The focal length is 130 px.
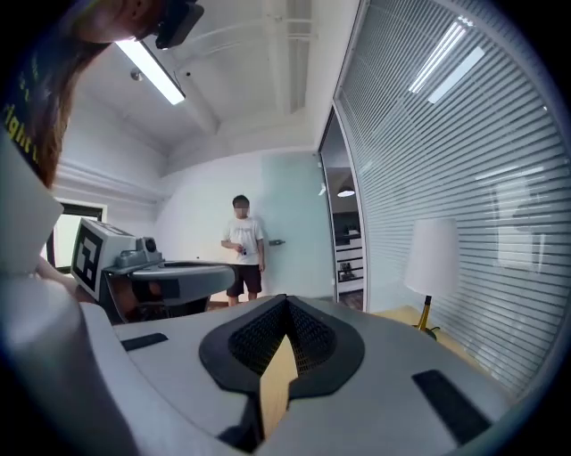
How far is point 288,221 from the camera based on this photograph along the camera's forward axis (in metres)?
1.90

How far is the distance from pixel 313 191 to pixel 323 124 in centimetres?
89.4

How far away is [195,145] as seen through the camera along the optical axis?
2047 millimetres

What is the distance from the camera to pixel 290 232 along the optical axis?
191.1 centimetres

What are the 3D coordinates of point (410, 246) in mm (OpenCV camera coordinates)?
(607, 82, 512)

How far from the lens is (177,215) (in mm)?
2004

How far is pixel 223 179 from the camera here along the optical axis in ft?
6.32

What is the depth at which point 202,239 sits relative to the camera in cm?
198.4

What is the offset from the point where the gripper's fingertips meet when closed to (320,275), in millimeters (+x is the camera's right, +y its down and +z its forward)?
(530, 646, 1828)

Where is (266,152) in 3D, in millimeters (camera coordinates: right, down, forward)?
(-301, -1172, 1870)

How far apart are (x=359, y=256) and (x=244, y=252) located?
1.78m

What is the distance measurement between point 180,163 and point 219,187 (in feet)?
3.99

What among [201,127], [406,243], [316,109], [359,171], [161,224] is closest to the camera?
[406,243]

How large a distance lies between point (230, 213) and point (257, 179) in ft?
2.13

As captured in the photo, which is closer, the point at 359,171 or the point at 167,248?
the point at 359,171

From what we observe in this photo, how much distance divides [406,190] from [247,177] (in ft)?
6.26

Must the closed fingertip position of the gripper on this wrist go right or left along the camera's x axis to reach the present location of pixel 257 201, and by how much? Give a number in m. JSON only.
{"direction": "left", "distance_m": 0.411}

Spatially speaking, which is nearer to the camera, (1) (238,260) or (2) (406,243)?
(2) (406,243)

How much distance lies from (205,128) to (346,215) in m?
2.86

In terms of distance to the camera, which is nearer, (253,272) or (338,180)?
(253,272)

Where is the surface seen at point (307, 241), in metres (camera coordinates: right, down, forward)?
(0.306, 0.178, 1.911)

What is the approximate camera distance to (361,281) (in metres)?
2.08

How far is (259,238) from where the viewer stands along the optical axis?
180.9 cm

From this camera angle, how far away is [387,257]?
2.310 feet

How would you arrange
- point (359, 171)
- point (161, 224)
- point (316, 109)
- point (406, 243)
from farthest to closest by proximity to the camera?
point (161, 224) > point (316, 109) > point (359, 171) > point (406, 243)

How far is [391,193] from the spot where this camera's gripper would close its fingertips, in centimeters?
82.0

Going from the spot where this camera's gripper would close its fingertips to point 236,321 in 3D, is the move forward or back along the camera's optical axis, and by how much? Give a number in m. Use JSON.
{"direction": "back", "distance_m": 0.040}
